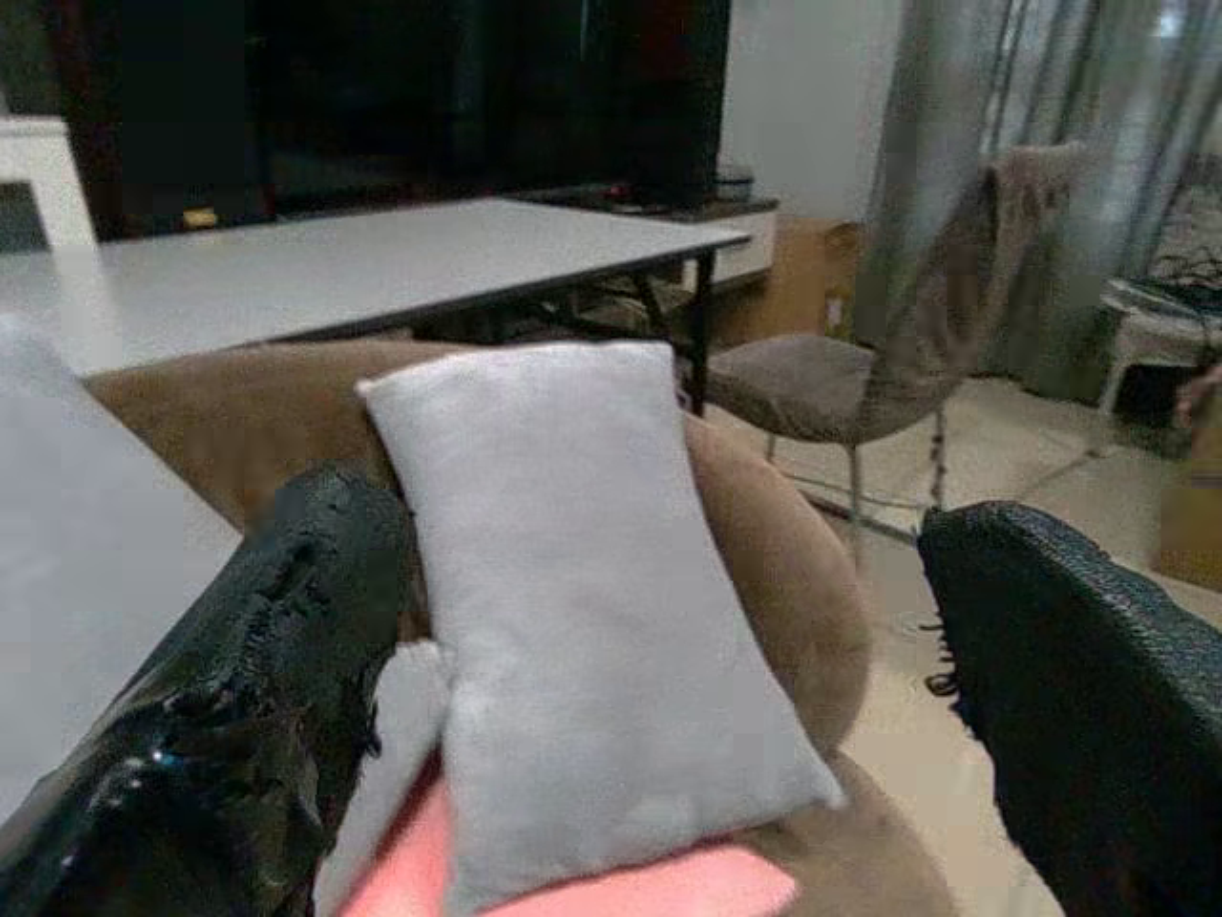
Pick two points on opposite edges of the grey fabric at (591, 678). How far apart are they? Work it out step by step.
Real size ≈ 38.3 cm
Edge pixels: (493, 351), (646, 860)
Apparent size = √((646 − 493)² + (860 − 351)²) = 531 px
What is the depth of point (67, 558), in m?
0.416
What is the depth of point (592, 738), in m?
0.475
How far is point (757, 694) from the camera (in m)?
0.524
